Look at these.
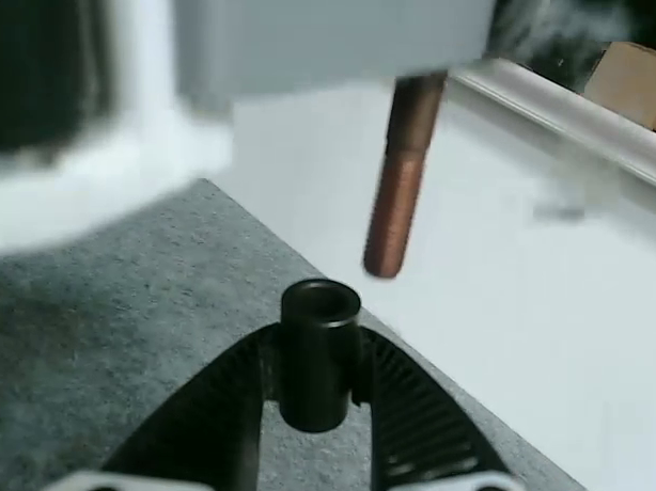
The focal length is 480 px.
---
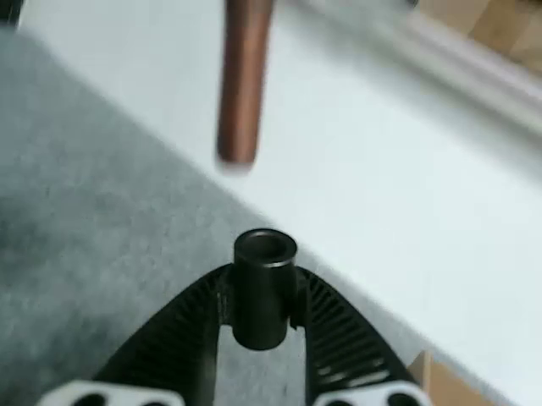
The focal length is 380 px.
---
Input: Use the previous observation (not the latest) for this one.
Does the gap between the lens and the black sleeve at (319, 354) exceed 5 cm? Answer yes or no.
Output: Yes.
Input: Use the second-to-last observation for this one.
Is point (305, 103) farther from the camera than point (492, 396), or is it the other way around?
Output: point (305, 103)
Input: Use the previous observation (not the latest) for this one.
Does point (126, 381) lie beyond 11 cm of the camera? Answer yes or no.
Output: Yes.
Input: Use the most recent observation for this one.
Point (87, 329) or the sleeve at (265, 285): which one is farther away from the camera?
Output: point (87, 329)
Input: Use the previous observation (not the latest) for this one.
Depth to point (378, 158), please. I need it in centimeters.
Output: 50.2
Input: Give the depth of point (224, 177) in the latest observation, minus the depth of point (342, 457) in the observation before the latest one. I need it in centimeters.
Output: 22.0
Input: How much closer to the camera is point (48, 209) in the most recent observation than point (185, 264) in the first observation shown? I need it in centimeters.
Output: 10.7
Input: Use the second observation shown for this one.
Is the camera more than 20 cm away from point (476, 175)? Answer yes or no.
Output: Yes.
